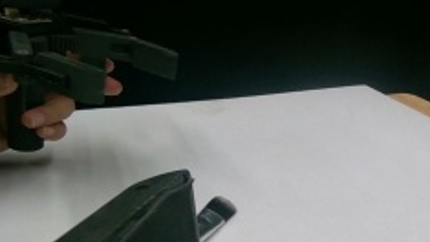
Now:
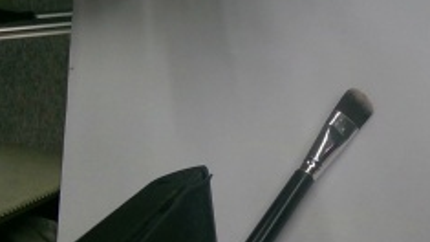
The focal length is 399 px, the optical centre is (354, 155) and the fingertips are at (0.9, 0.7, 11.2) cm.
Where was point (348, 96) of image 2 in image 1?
[214, 200]
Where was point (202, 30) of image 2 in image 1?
[103, 187]
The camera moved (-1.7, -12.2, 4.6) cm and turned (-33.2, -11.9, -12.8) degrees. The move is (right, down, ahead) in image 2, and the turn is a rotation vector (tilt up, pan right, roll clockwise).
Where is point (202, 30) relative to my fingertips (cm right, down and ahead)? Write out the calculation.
Match in image 1: (103, 187)
Lens distortion: small
With the camera's turn undone = (103, 187) rotated by (33.2, 11.9, 12.8) degrees = (203, -106)
Shift in y = -106 - 30 = -136 px
Pixels from centre = -106 - 155 = -261 px
Depth = (focal length · move down - pixels from centre · move ahead) / shift = (399 · (-12.2) - (-261) · 4.6) / (-136) = (-4867.8 - (-1200.6)) / (-136) = -3667.2 / (-136) = 27.0 cm
Right of the camera = (x - centre x) · depth / focal length = (202 - 354) · 27.0 / 399 = -10.3 cm
Down from the camera = (y - centre y) · depth / focal length = (30 - 155) · 27.0 / 399 = -8.5 cm
Offset = (right, down, depth) - fingertips = (-10.3, -8.5, 27.0) - (0.9, 0.7, 11.2) = (-11.2, -9.2, 15.8) cm
If I closed now, would that point be between the fingertips? no
